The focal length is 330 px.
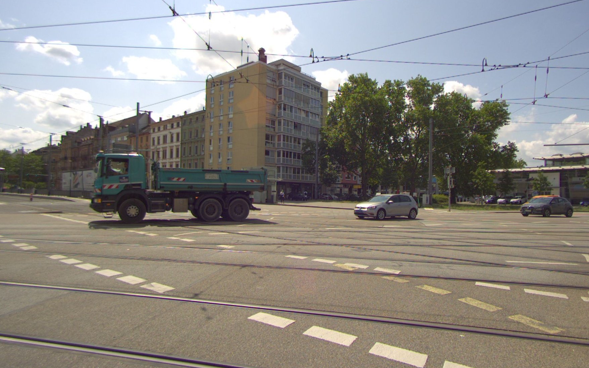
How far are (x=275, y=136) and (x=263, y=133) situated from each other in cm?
298

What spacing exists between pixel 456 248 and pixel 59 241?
1000cm

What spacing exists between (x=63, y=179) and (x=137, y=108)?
93.7 feet

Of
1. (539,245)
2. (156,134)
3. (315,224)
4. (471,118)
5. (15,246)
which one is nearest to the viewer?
(15,246)

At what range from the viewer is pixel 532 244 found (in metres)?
9.26

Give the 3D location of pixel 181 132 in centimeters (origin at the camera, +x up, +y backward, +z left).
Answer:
(1082, -7232, 2465)

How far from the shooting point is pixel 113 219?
47.2 feet

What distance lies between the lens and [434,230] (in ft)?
40.8

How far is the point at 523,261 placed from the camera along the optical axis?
6883mm

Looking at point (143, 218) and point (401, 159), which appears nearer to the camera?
point (143, 218)

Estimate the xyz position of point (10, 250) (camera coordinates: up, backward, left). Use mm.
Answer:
(-1389, -7162, 6169)

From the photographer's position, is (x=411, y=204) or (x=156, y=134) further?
(x=156, y=134)

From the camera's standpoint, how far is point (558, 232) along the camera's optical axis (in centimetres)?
1251

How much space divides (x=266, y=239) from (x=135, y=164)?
8181mm

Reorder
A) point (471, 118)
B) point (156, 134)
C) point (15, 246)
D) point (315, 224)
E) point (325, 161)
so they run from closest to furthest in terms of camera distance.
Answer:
point (15, 246) → point (315, 224) → point (325, 161) → point (471, 118) → point (156, 134)

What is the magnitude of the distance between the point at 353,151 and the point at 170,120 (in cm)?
4516

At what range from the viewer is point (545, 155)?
7553 centimetres

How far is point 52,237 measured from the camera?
9074 mm

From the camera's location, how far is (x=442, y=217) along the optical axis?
18.6m

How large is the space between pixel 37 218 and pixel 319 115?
6021 cm

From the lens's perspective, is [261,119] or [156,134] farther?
[156,134]

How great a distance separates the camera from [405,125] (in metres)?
49.8

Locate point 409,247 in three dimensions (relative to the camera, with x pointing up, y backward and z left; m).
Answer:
(-1.55, -8.43, -2.90)
